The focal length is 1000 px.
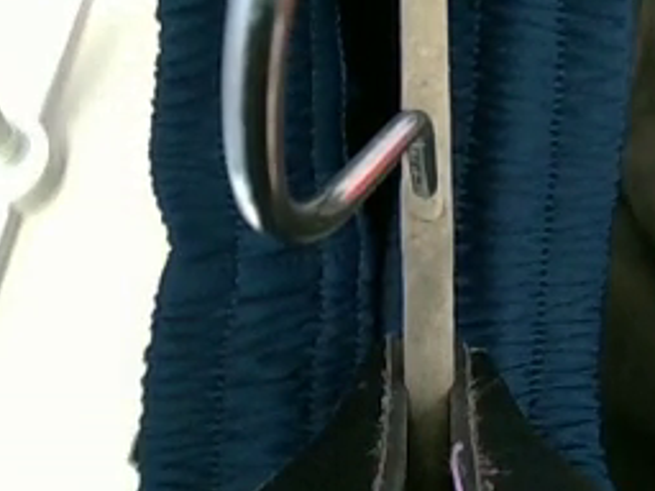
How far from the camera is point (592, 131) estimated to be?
0.170 meters

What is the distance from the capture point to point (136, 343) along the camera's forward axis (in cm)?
55.7

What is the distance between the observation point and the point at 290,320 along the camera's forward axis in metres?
0.168

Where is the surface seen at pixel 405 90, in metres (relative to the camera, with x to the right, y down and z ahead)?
(0.011, -0.021, 0.138)

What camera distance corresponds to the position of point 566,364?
173mm

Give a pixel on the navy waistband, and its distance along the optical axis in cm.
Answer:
(525, 6), 16.2 cm

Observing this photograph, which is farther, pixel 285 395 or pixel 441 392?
pixel 285 395

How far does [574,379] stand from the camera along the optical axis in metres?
0.174

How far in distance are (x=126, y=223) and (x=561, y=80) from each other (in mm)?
440

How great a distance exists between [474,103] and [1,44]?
0.494 meters

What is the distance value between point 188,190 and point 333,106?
0.095 feet

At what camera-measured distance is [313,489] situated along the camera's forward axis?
9.2cm

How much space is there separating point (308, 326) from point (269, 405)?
0.015 meters

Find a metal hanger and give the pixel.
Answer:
[418, 6]

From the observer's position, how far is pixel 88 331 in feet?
1.831

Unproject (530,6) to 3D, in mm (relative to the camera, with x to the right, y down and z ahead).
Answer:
(34, -40, 162)

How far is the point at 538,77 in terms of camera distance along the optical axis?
0.540ft
